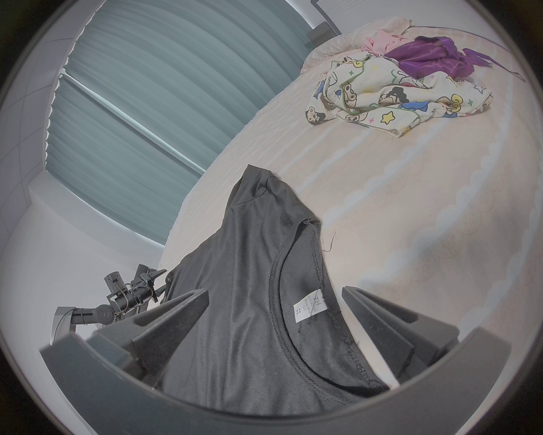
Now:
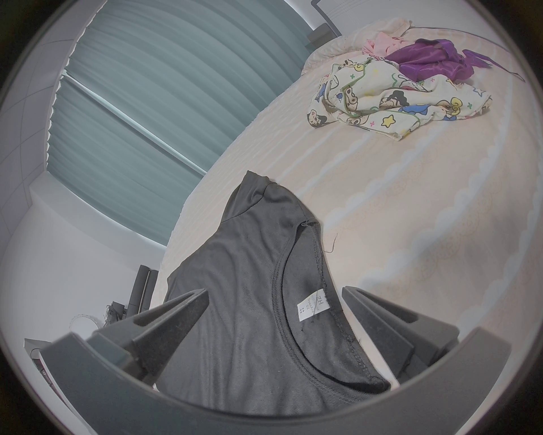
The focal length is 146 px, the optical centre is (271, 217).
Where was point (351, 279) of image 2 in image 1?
[350, 280]
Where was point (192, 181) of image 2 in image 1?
[190, 180]
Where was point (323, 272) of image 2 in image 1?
[321, 271]
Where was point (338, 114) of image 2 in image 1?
[337, 111]
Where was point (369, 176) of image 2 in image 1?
[368, 173]
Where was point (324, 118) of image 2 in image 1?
[323, 115]
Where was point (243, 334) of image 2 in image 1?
[239, 334]
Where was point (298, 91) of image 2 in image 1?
[297, 89]
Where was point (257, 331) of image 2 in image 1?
[253, 332]
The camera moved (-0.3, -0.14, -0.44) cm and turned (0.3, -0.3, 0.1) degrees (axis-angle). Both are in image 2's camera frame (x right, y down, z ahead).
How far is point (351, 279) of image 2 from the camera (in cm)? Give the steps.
In image 1: (350, 280)
Lens distortion: too large to triangulate
Depth by eye ≈ 11.7 cm
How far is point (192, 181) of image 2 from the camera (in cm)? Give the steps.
In image 1: (190, 180)
Lens distortion: too large to triangulate
Depth by eye ≈ 153.9 cm
